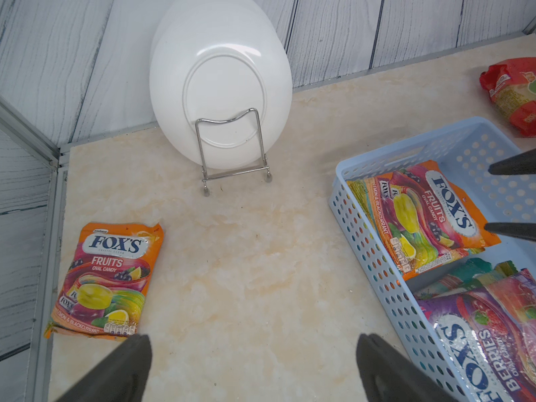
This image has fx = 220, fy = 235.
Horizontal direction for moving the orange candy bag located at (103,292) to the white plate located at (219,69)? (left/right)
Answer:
right
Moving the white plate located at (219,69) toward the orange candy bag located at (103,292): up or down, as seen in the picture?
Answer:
down
